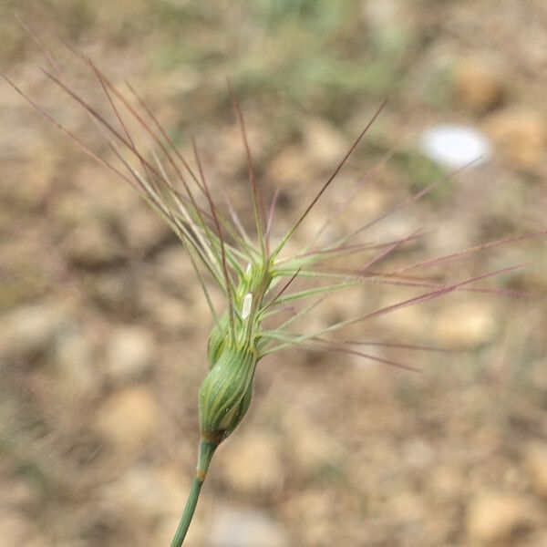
(1) How long is it, the green spikelet at x=226, y=392 (centimeters)? Roughly is fine. Answer in JSON.
Solution: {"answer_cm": 1}
(2) Based on this photo, what's the distance between the bristle at x=252, y=178 and the thin green stem at x=187, y=513 (centimeters)? Roughly is fine. Answer in JSON.
Solution: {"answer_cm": 4}
